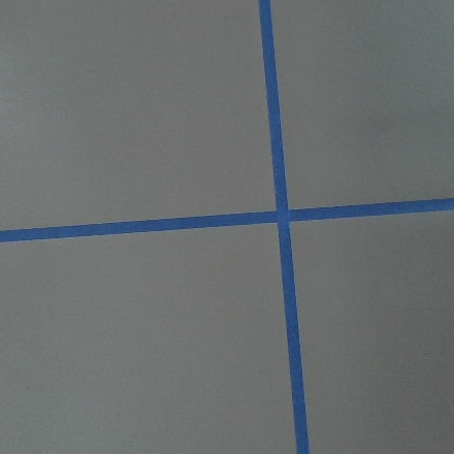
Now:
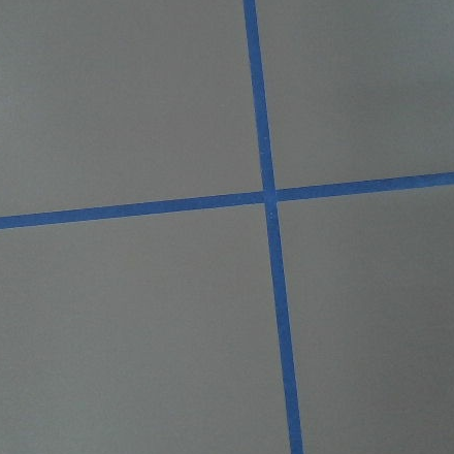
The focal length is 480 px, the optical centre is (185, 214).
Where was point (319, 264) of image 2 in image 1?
[329, 283]
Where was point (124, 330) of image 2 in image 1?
[138, 342]
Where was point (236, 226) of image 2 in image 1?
[250, 244]
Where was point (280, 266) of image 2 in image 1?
[291, 284]
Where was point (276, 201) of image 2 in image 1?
[288, 221]
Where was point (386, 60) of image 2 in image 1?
[397, 88]
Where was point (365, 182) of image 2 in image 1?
[375, 204]
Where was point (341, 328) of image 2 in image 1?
[349, 346]
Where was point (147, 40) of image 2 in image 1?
[167, 63]
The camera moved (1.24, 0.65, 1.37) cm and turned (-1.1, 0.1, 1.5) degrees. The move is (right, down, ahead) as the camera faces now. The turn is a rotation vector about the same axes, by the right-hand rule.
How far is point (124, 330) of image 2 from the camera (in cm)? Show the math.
In image 1: (138, 342)
Lens distortion: small
With the camera's turn undone = (138, 342) rotated by (1.1, -0.1, -1.5) degrees = (141, 333)
Parallax in x = 141 − 124 = 17 px
Pixels from centre = 141 − 185 = -44 px
Depth = (focal length × move right − pixels from centre × move ahead) ÷ parallax = (480 × 1.24 − (-44) × 1.37) ÷ 17 = (595.2 − (-60.28)) ÷ 17 = 655.48 ÷ 17 = 38.6 cm
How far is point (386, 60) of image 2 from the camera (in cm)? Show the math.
In image 1: (397, 88)
Lens distortion: small
With the camera's turn undone = (397, 88) rotated by (1.1, -0.1, -1.5) degrees = (394, 73)
Parallax in y = 73 − 60 = 13 px
Pixels from centre = 73 − 214 = -141 px
Depth = (focal length × move down − pixels from centre × move ahead) ÷ parallax = (480 × 0.65 − (-141) × 1.37) ÷ 13 = (312 − (-193.17)) ÷ 13 = 505.17 ÷ 13 = 38.9 cm
